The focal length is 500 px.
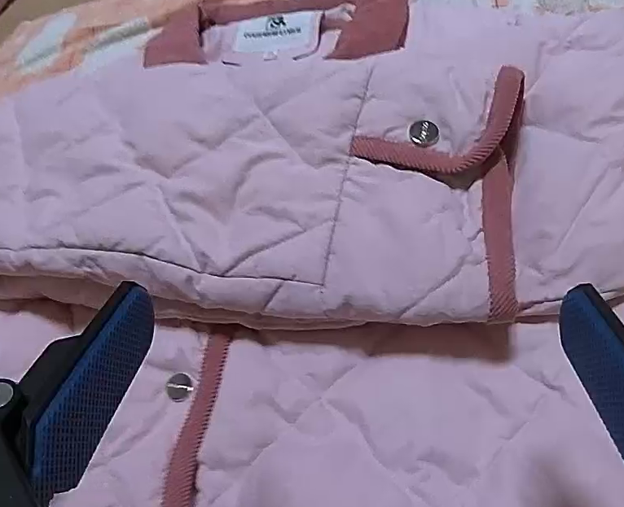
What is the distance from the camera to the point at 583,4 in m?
0.350

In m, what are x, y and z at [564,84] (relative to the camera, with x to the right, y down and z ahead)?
(0.139, -0.089, 0.238)

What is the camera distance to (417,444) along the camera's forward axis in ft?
0.620

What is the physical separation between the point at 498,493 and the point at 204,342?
0.151 metres

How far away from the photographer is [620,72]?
0.753 ft

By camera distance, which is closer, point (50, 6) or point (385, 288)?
point (385, 288)

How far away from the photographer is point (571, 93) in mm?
233

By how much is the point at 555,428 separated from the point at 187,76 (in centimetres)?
28.3

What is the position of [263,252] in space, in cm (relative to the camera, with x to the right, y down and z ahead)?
(-2.1, 0.0, 21.9)

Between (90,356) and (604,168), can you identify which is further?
(604,168)

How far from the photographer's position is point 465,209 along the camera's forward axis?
0.692 feet

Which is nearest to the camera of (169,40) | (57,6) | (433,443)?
(433,443)

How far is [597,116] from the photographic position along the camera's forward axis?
0.223 m

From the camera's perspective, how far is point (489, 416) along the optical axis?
18.9cm

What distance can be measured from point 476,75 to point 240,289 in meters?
0.161

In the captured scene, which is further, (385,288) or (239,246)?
(239,246)

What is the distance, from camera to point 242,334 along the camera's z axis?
23.9 centimetres

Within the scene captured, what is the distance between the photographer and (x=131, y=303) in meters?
0.108

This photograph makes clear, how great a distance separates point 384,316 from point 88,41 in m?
0.538

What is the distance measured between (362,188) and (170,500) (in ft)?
0.548

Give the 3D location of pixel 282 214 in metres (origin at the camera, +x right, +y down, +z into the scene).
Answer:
(-0.013, -0.018, 0.226)

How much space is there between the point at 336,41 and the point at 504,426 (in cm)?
29.5

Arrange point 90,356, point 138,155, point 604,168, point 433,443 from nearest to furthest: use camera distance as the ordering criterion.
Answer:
point 90,356 < point 433,443 < point 604,168 < point 138,155
